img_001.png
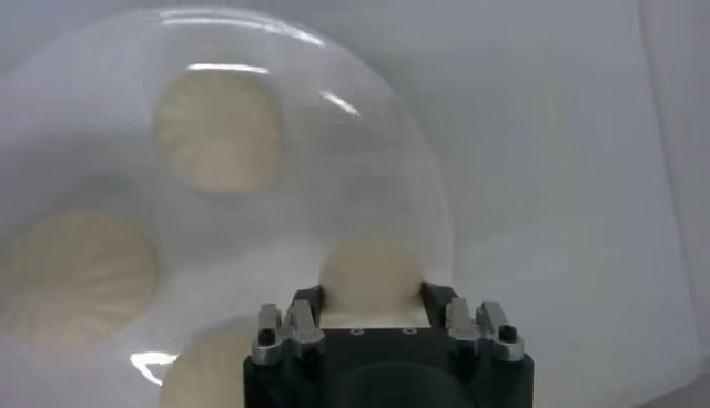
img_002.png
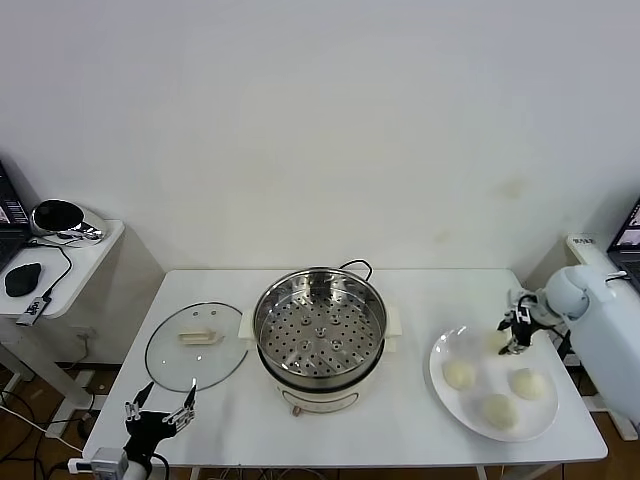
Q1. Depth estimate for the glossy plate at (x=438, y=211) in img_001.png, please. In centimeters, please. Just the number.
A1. 27.4

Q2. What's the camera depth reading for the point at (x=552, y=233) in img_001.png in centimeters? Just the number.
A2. 31.4

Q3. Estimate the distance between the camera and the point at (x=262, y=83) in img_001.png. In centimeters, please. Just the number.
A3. 25.3

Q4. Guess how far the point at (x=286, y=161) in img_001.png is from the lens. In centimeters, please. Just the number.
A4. 26.0

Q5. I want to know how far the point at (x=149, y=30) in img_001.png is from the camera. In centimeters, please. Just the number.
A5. 22.8

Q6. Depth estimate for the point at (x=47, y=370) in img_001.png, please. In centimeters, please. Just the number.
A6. 22.3

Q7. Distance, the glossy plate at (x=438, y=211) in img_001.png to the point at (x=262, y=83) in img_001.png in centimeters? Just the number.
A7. 15.6

